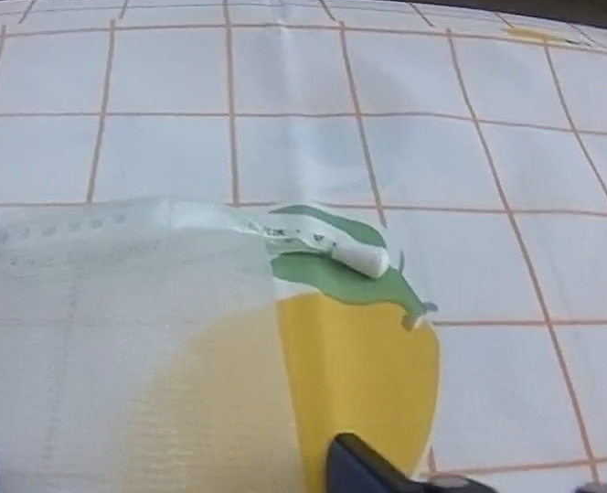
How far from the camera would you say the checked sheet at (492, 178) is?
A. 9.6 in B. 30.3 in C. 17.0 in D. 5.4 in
A. 9.6 in
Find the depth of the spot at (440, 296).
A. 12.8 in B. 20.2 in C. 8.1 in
C. 8.1 in
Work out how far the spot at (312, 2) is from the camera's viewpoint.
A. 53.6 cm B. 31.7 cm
B. 31.7 cm
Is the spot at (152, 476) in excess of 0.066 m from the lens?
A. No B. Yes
B. Yes
